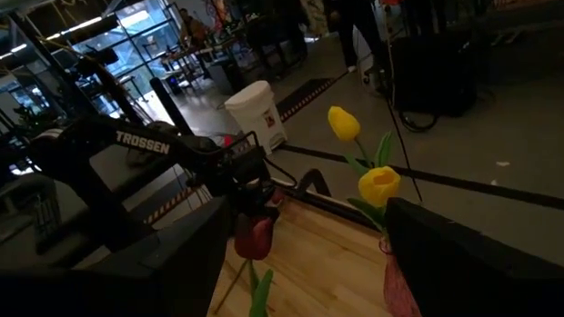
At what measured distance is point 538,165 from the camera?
1.606m

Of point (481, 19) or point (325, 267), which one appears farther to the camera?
point (481, 19)

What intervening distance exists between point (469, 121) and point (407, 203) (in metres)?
2.474

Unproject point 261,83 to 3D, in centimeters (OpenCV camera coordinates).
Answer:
(-19.4, -71.5, 279.2)

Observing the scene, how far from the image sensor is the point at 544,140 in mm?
1739

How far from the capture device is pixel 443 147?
203.4 cm

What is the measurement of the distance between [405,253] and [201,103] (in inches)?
208.24

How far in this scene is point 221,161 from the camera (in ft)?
1.907

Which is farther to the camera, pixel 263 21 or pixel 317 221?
pixel 263 21

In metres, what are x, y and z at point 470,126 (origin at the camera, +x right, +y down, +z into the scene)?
(1.357, -0.229, 2.102)

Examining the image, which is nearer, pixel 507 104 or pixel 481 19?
pixel 507 104

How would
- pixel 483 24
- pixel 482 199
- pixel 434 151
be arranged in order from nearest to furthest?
1. pixel 482 199
2. pixel 434 151
3. pixel 483 24

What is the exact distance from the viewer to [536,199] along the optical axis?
1.454 metres

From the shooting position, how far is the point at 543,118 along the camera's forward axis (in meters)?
1.886

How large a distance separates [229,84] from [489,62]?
141.15 inches

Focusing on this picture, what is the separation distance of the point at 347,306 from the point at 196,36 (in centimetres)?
525.1

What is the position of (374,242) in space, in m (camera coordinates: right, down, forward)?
(0.180, 0.165, 0.573)

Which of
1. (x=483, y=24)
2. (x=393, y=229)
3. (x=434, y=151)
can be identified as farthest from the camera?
(x=483, y=24)

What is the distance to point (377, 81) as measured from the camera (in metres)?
3.218

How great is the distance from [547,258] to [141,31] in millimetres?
5657

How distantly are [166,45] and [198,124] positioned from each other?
1.836 metres

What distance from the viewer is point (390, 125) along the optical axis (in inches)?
99.26

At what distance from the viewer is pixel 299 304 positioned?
0.524 metres
